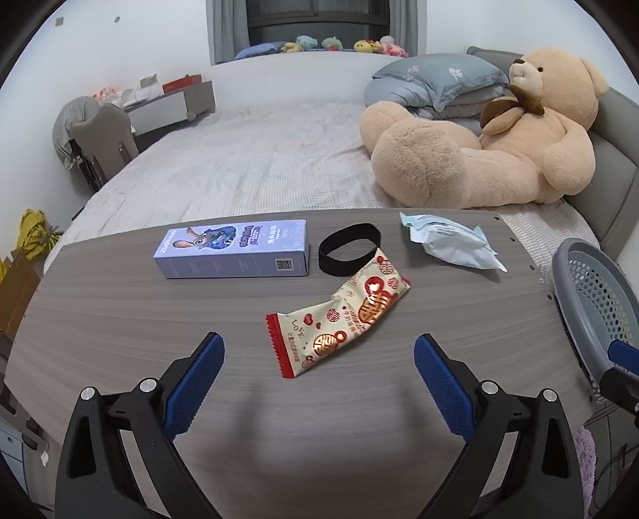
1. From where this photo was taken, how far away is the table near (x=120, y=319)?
18.3 centimetres
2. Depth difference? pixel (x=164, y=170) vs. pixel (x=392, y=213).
39.8 centimetres
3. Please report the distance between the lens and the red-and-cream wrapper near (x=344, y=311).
16.8 centimetres
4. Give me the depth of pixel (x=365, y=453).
11.8 centimetres
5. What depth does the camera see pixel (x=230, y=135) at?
89.0 centimetres
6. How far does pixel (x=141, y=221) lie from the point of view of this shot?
47.0 centimetres
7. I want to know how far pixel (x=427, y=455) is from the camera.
11.1 centimetres
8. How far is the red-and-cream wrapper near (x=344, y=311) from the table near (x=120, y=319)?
22.1 centimetres
